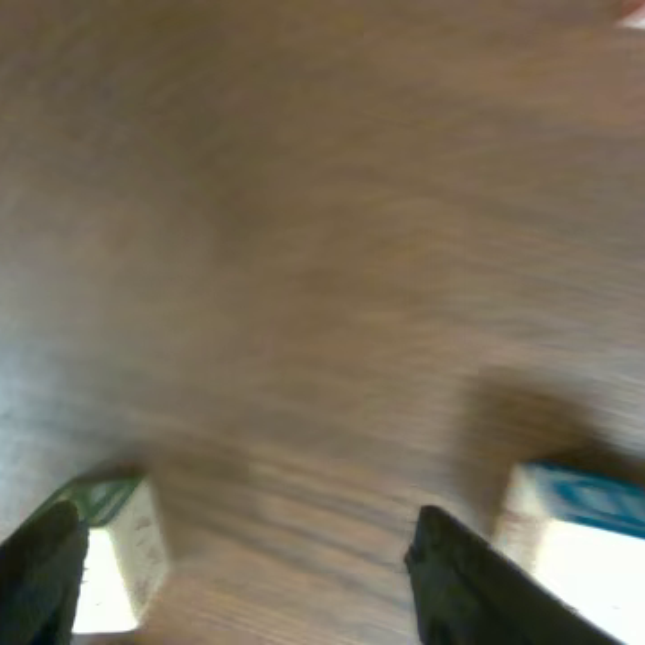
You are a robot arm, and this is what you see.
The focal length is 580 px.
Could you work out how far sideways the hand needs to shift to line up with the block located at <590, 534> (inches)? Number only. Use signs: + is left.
-3.0
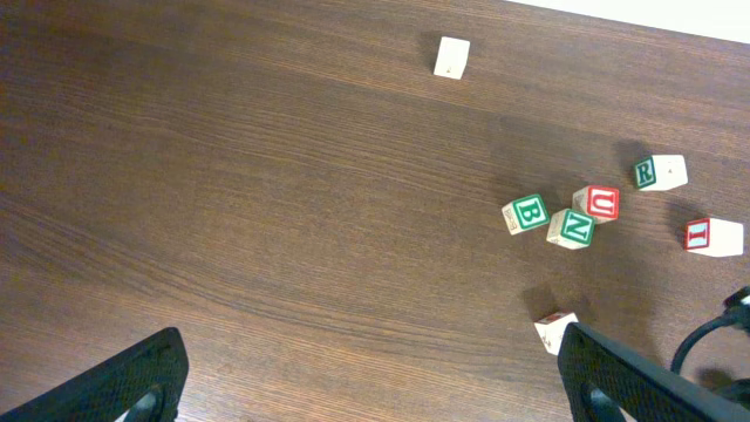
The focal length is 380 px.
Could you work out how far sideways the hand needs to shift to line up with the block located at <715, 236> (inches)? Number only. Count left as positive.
-12.9
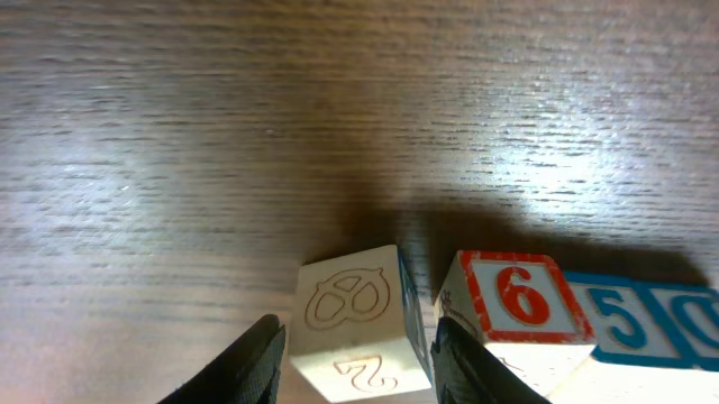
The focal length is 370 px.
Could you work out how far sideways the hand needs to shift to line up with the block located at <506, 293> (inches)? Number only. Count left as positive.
-1.5
